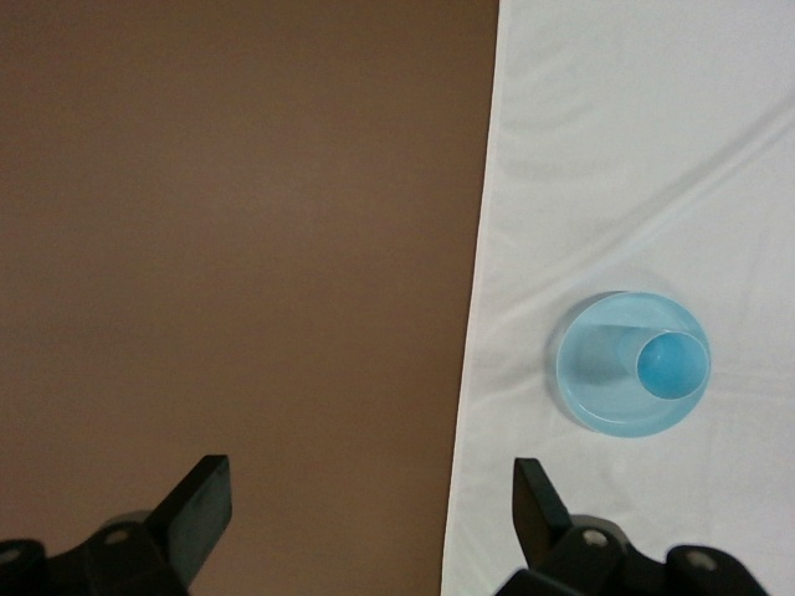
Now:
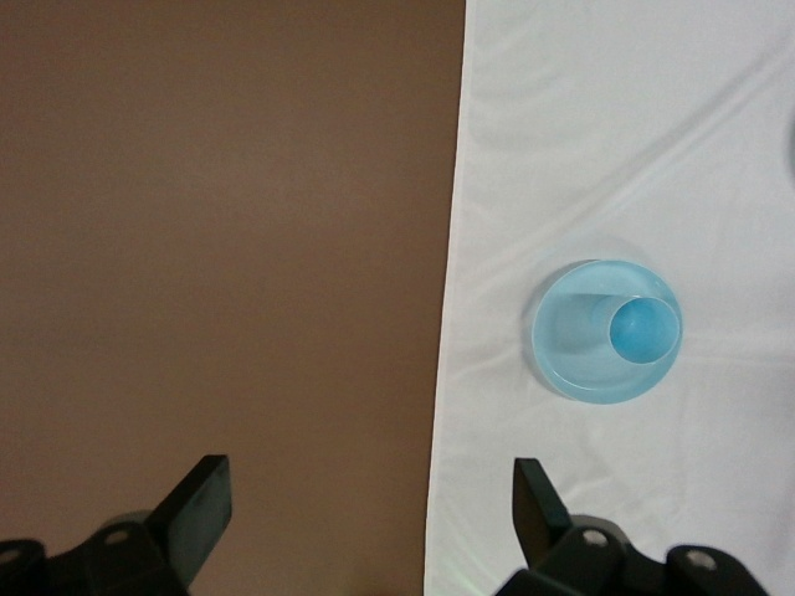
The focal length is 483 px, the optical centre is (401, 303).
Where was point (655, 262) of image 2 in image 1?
[683, 295]
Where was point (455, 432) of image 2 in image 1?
[475, 461]
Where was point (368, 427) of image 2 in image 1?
[388, 452]
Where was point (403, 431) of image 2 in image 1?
[423, 457]
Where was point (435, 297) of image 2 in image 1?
[459, 324]
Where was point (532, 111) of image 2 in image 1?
[561, 142]
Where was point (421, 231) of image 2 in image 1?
[447, 258]
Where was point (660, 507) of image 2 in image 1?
hidden
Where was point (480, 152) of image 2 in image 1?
[508, 181]
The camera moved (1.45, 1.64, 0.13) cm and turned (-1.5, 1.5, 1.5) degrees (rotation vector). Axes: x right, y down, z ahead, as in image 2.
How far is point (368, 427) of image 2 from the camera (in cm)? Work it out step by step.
Match in image 1: (388, 452)
Lens distortion: small
Corrected for the turn = (388, 452) rotated by (1.5, -1.5, -1.5) degrees = (379, 439)
Shift in y = 439 - 427 = 12 px
Pixels from centre = 439 - 303 = 136 px
Depth = (focal length × move down - pixels from centre × move ahead) / shift = (483 × 1.64 - 136 × 0.13) / 12 = (792.12 - 17.68) / 12 = 774.44 / 12 = 64.5 cm
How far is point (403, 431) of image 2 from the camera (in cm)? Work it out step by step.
Match in image 1: (423, 457)
Lens distortion: small
Corrected for the turn = (423, 457) rotated by (1.5, -1.5, -1.5) degrees = (414, 443)
Shift in y = 443 - 431 = 12 px
Pixels from centre = 443 - 303 = 140 px
Depth = (focal length × move down - pixels from centre × move ahead) / shift = (483 × 1.64 - 140 × 0.13) / 12 = (792.12 - 18.2) / 12 = 773.92 / 12 = 64.5 cm
